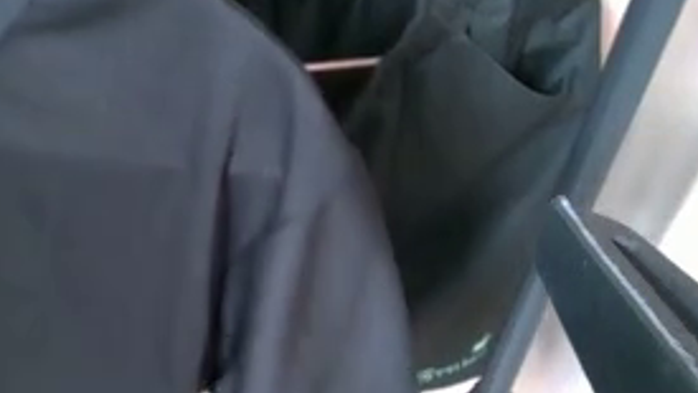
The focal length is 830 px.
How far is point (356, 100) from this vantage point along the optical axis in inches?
20.92

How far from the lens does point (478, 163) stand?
22.37 inches

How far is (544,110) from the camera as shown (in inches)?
20.86

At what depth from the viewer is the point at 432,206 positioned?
1.954 feet

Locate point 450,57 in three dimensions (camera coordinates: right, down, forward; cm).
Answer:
(5.5, -8.0, 50.2)

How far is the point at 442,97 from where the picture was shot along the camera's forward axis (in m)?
0.522

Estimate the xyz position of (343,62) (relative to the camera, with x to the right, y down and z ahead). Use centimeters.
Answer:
(-0.6, -8.4, 53.2)

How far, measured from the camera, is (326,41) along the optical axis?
525 mm

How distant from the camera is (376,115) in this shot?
521 mm

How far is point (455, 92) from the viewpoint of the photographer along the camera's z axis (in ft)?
1.710

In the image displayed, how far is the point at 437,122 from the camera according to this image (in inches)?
21.14
